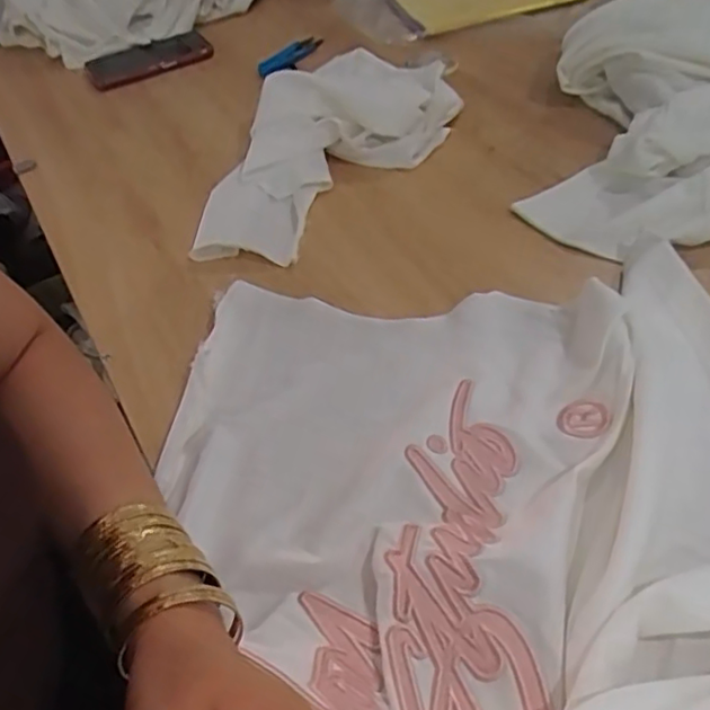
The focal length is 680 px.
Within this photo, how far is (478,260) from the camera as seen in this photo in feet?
1.999

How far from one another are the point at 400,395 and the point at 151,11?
79.8cm

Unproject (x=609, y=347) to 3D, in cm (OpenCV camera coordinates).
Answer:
(18.3, -0.5, 49.1)

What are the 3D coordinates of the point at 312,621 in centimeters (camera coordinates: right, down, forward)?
(-2.4, 15.4, 39.4)

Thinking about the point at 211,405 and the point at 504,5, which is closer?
the point at 211,405

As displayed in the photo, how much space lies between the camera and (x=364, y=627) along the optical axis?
38.6 centimetres

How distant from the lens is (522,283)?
585 millimetres

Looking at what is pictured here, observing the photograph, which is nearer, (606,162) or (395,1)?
(606,162)

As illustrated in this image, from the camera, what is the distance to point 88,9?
98.4 cm

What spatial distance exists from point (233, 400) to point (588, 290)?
0.927ft

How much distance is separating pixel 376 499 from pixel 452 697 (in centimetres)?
13.0

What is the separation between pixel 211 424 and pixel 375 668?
8.11 inches

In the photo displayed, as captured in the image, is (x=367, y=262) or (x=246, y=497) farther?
(x=367, y=262)

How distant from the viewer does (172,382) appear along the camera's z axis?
54.4cm

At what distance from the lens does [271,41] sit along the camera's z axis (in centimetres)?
100.2

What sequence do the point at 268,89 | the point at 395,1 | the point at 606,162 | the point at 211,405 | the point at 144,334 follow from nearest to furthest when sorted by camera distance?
1. the point at 211,405
2. the point at 144,334
3. the point at 606,162
4. the point at 268,89
5. the point at 395,1

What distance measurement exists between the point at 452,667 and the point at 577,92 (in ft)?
2.059

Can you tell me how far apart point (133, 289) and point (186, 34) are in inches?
22.95

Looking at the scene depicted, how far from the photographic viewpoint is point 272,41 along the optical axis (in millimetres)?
995

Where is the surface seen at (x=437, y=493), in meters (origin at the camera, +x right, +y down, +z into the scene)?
(0.054, 0.091, 0.446)

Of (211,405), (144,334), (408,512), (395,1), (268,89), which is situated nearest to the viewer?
(408,512)

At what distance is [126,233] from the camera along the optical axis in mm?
671

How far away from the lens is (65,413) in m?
0.347
